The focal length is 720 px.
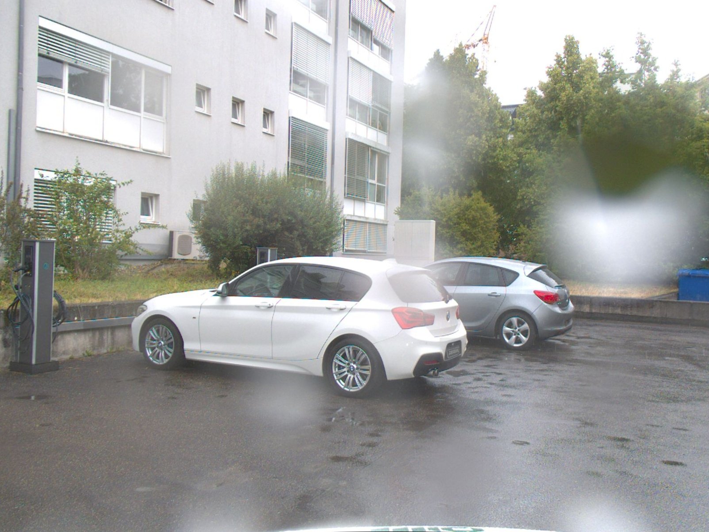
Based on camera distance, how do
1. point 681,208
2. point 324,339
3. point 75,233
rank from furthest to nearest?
point 681,208, point 75,233, point 324,339

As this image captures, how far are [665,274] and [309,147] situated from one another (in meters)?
13.3

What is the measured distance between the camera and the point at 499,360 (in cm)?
1071

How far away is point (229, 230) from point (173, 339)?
259 inches

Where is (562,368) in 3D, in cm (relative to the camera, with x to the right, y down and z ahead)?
(291, 137, 992)

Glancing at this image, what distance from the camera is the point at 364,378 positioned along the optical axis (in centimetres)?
764

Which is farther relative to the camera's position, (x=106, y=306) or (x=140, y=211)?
(x=140, y=211)

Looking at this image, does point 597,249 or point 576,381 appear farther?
point 597,249

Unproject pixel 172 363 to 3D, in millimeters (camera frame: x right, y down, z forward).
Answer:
(-2207, 1130, 8835)

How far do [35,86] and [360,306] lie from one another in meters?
10.9

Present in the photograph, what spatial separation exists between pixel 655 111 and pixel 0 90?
19928mm

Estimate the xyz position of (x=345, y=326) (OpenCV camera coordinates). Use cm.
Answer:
(-9, 62, 772)

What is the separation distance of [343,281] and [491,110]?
3646 centimetres

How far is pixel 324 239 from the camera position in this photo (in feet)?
53.7

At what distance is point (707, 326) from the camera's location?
607 inches

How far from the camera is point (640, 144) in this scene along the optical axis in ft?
79.1

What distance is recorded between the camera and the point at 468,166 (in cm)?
4139

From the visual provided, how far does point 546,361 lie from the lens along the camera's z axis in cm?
1093

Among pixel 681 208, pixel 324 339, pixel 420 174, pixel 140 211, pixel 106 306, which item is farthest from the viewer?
pixel 420 174

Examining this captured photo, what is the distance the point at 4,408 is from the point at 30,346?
1881mm

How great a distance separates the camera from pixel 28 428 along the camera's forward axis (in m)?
6.13

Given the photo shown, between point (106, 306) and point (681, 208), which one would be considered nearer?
point (106, 306)

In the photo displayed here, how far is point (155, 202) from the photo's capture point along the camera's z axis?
1900cm
